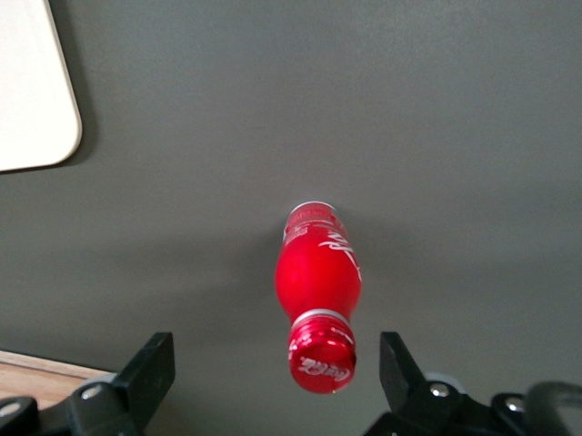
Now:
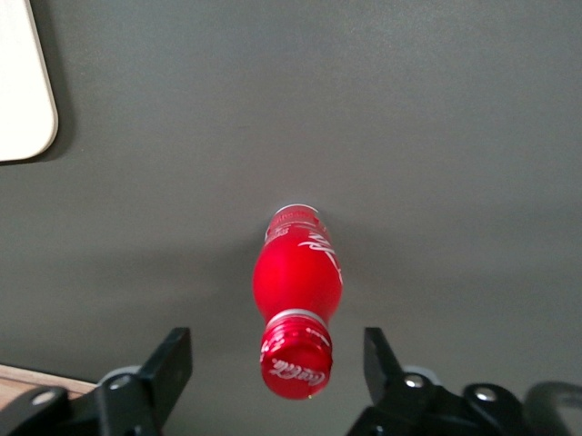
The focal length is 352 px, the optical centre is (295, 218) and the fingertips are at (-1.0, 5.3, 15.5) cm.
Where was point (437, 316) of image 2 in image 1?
[453, 308]
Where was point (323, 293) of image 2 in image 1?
[344, 293]
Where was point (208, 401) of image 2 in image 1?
[228, 390]
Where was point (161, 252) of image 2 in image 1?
[181, 248]
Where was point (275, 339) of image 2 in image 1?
[302, 339]
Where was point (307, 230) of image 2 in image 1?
[326, 229]
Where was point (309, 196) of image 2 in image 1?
[325, 193]
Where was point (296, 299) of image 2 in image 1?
[319, 299]
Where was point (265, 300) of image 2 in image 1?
[290, 300]
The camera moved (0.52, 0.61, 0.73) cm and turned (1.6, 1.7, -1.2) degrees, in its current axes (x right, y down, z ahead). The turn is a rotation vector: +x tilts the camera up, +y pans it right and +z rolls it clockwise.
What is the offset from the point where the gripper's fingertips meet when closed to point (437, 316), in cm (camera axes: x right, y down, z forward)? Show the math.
Same point in image 1: (453, 308)
Lens distortion: small
Corrected for the turn = (453, 308) rotated by (-1.6, -1.7, 1.2) degrees = (440, 321)
Disparity in y = 321 - 316 = 5 px, too small to triangulate
Depth by eye ≈ 32.5 cm
Right of the camera ≈ 13.3 cm
Down from the camera ≈ 9.2 cm
Offset = (right, down, depth) - fingertips = (13.3, 9.2, 32.5) - (-1.0, 5.3, 15.5) = (14.3, 3.9, 17.0) cm
Between the fingers? no
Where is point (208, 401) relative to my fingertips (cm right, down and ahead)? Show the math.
Same point in image 1: (228, 390)
Lens distortion: small
Corrected for the turn = (228, 390) rotated by (-1.6, -1.7, 1.2) degrees = (212, 402)
Disparity in x = 212 - 208 = 4 px, too small to triangulate
Depth by eye ≈ 33.8 cm
Right of the camera ≈ -8.4 cm
Down from the camera ≈ 17.8 cm
Offset = (right, down, depth) - fingertips = (-8.4, 17.8, 33.8) - (-1.0, 5.3, 15.5) = (-7.4, 12.5, 18.3) cm
Between the fingers? no
